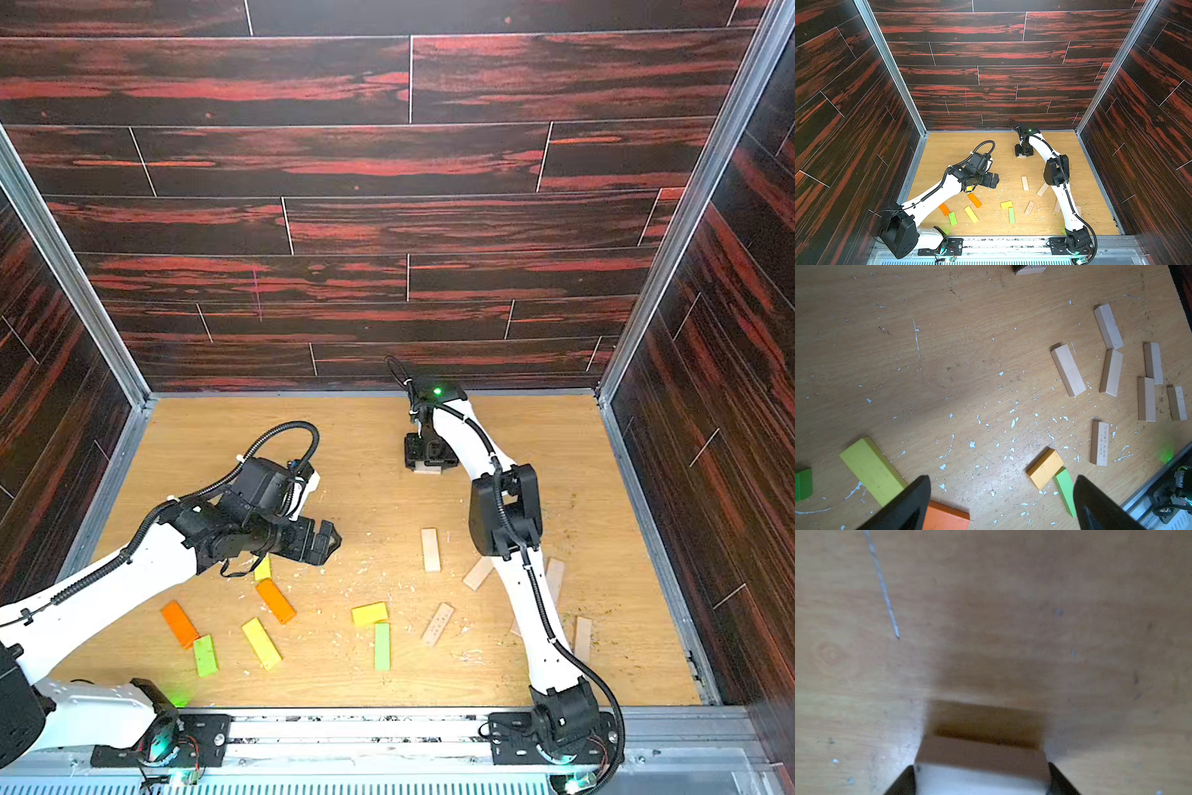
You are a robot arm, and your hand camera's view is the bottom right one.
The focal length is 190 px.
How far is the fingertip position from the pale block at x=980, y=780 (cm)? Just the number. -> 1.6
